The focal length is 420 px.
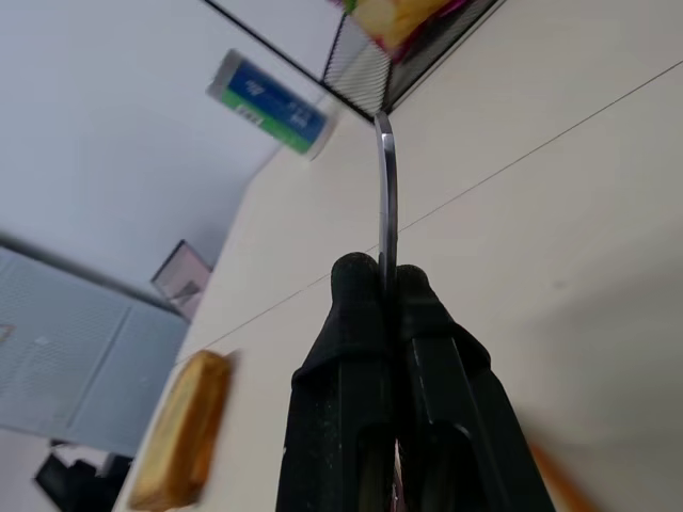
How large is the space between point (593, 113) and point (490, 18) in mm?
162

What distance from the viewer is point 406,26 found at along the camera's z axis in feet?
1.11

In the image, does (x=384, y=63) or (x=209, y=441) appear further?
(x=384, y=63)

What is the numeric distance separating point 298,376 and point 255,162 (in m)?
0.76

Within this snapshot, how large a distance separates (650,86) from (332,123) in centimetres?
39.3

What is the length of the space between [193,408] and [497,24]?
0.38 metres

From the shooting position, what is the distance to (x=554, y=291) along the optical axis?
148 mm

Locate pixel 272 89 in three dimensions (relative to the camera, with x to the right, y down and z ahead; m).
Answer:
(-0.073, -0.193, 0.479)

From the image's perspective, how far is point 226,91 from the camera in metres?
0.47

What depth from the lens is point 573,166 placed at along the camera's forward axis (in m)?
0.17

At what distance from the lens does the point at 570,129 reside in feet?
0.59

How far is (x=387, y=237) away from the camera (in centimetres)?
7.8

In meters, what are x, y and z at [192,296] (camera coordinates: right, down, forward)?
(-0.383, 0.105, 1.117)

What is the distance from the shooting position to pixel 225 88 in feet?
1.52

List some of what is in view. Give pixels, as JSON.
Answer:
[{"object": "spoon handle", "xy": [384, 181]}]

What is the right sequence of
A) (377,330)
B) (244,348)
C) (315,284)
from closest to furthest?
(377,330) < (315,284) < (244,348)

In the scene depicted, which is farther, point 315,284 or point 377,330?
point 315,284

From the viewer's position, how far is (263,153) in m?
0.76
